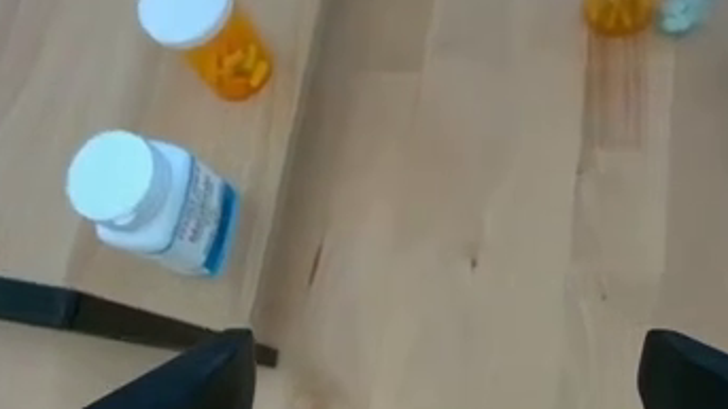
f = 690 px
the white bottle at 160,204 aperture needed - 4.9 cm.
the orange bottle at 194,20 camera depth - 31.1 cm.
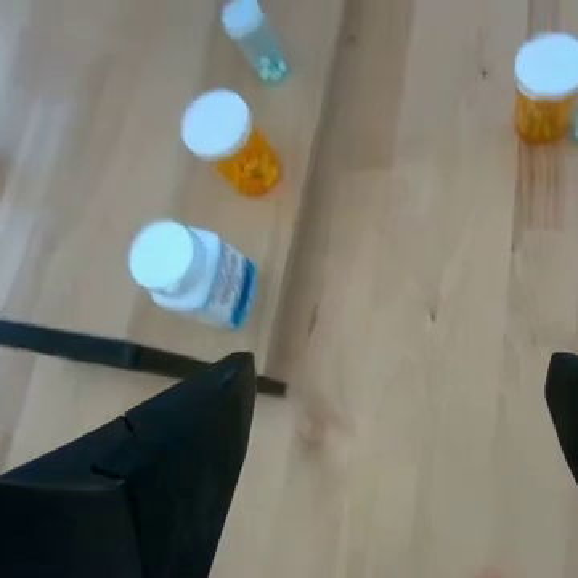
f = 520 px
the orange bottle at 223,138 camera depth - 31.5 cm.
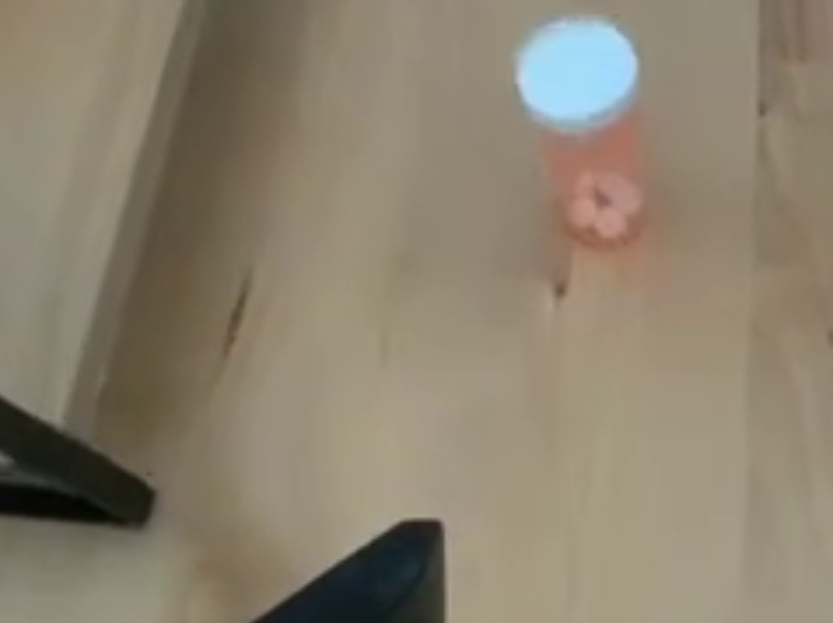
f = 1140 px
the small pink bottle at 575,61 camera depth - 24.8 cm.
